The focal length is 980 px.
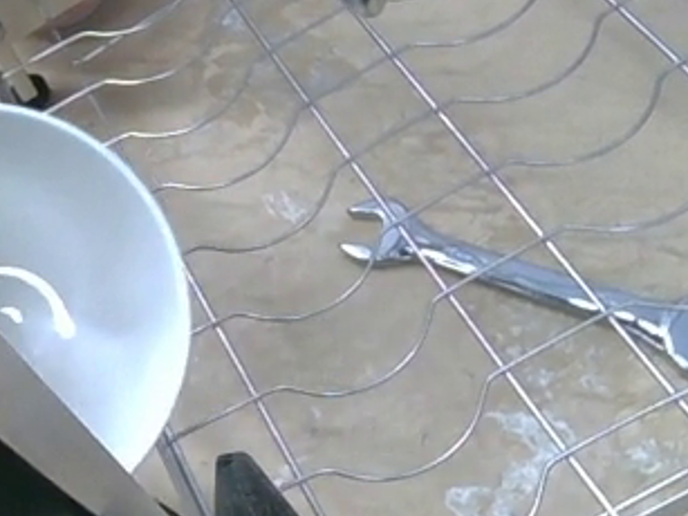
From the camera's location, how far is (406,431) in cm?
40.5

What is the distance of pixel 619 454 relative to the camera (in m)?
0.39

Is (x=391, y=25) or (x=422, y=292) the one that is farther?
(x=391, y=25)

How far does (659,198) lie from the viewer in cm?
44.0

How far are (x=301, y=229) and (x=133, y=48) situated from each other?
0.17 meters

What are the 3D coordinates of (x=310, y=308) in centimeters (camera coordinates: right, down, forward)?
(-1.6, 2.3, 44.3)

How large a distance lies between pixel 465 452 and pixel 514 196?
0.12 metres

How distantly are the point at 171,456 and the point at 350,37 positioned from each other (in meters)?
0.24

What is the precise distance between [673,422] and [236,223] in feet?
0.69

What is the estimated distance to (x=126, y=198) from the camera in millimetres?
262

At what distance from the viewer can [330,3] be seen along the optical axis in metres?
0.54

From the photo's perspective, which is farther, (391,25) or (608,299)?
(391,25)

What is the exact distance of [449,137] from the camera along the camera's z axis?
477mm

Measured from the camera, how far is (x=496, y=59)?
495 mm

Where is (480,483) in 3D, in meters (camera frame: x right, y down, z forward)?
(0.052, 0.088, 0.388)

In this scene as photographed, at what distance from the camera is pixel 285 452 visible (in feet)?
1.34

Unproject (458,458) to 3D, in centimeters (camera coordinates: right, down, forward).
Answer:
(4.4, 8.0, 39.5)

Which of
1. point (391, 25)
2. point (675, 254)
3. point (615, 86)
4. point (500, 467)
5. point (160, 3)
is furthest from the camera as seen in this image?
point (160, 3)

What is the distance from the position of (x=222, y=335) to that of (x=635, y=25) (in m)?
0.23

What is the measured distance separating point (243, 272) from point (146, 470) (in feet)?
0.34

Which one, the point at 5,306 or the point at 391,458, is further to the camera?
the point at 391,458

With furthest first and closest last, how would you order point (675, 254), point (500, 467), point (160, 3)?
point (160, 3), point (675, 254), point (500, 467)

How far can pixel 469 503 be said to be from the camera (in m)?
0.39
